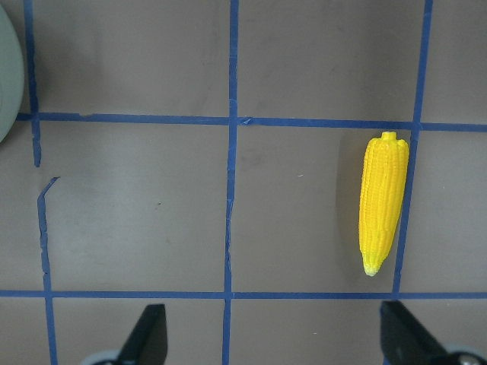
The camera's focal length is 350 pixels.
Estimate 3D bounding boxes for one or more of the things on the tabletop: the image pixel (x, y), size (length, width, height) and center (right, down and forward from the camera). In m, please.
1. yellow toy corn: [386, 159]; [0.183, 0.046, 0.050]; [0.168, 0.028, 0.450] m

